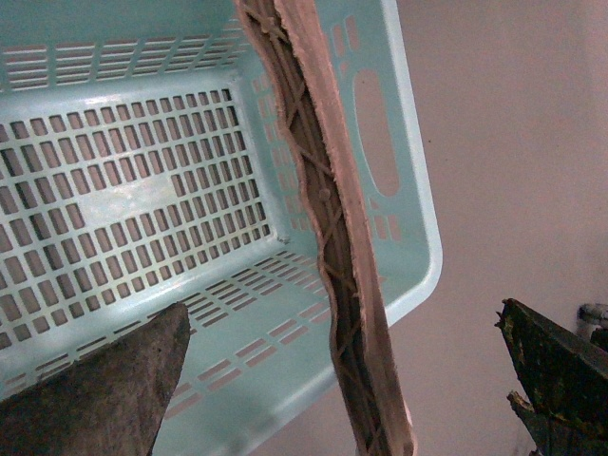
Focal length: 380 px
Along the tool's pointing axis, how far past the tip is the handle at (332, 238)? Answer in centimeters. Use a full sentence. The handle at (332, 238) lies ahead of the gripper tips, along the gripper axis, by 0.9 centimeters.
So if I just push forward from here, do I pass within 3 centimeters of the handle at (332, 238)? yes
